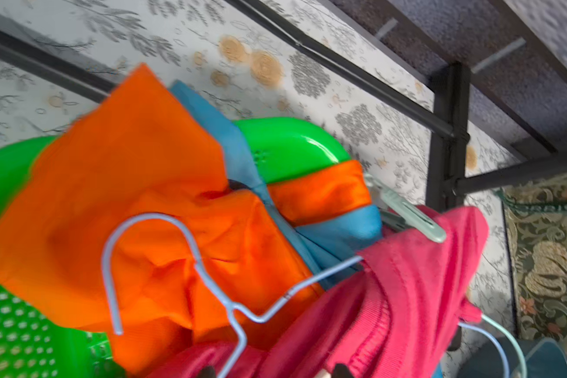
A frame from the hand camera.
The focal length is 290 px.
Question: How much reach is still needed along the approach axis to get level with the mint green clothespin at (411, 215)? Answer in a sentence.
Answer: Depth-wise, along the approach, the mint green clothespin at (411, 215) lies in front of the fingers by 0.137 meters.

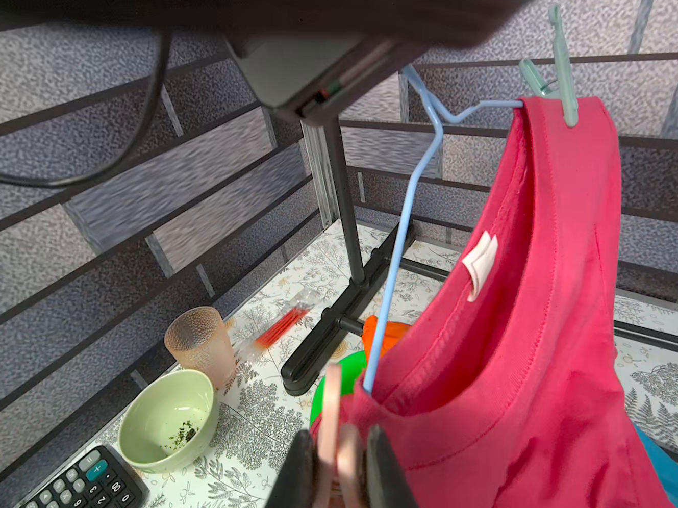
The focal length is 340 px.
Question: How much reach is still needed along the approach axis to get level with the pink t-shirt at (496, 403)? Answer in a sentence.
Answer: Depth-wise, along the approach, the pink t-shirt at (496, 403) lies in front of the fingers by 0.051 meters.

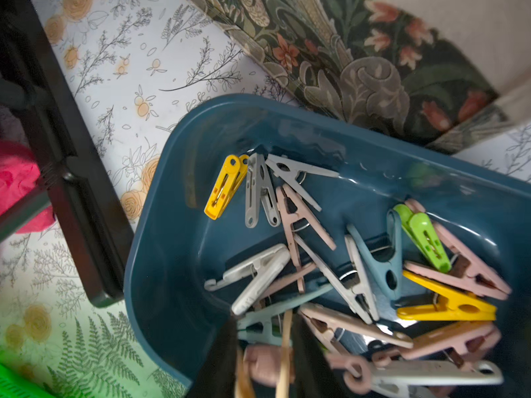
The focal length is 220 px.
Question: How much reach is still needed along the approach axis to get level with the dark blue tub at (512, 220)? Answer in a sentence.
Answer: Depth-wise, along the approach, the dark blue tub at (512, 220) lies in front of the fingers by 0.043 meters.

